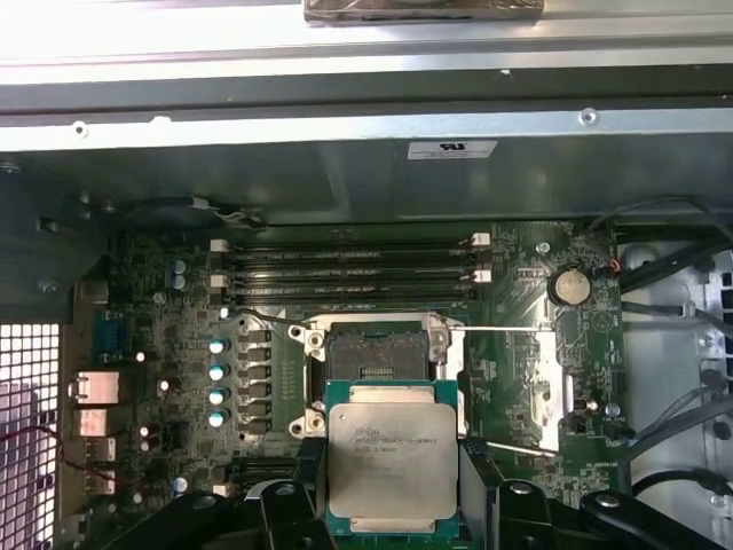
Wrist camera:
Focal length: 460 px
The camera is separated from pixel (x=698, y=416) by 20.3 centimetres.
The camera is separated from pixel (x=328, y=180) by 19.3 centimetres.
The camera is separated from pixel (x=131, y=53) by 30.4 centimetres.
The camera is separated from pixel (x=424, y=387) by 16.1 centimetres.
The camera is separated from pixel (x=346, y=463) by 15.3 centimetres.
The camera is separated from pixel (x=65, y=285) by 21.5 centimetres.
